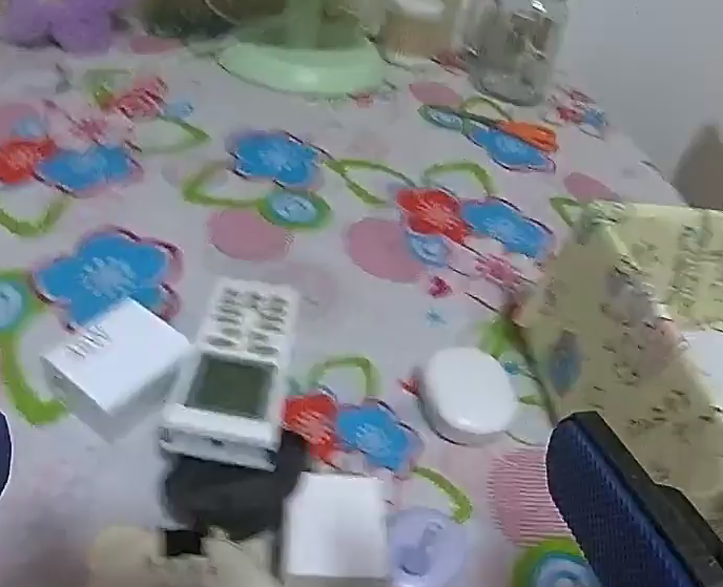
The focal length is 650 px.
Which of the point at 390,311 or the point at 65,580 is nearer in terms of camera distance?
the point at 65,580

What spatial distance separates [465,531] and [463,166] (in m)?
0.33

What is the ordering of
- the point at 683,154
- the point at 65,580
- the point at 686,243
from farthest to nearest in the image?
the point at 683,154, the point at 686,243, the point at 65,580

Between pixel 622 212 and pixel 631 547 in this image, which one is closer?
pixel 631 547

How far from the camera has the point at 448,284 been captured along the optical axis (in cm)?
39.7

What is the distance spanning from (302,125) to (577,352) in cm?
31.8

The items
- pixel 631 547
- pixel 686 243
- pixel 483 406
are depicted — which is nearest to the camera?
pixel 631 547

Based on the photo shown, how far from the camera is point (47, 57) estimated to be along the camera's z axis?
1.795 ft

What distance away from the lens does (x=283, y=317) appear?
1.025ft

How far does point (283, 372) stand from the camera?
28.3 centimetres

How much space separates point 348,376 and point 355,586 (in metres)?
0.12

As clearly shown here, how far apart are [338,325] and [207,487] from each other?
5.52 inches

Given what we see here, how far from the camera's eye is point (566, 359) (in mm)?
316

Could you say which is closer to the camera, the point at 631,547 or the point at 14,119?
the point at 631,547

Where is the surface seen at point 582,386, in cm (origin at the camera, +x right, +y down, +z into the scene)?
(10.8, 4.7, 30.1)

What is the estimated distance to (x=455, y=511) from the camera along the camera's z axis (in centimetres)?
27.4

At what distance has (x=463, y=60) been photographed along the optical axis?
2.425ft

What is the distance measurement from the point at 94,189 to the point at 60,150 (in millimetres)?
59

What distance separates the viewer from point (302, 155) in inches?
19.02

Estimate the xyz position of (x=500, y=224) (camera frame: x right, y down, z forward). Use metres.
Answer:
(0.103, -0.049, 0.465)

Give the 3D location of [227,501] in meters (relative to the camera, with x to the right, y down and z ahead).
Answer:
(-0.048, 0.078, 0.229)

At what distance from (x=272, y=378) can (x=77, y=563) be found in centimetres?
11.4

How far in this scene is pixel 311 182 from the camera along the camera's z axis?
45.8cm
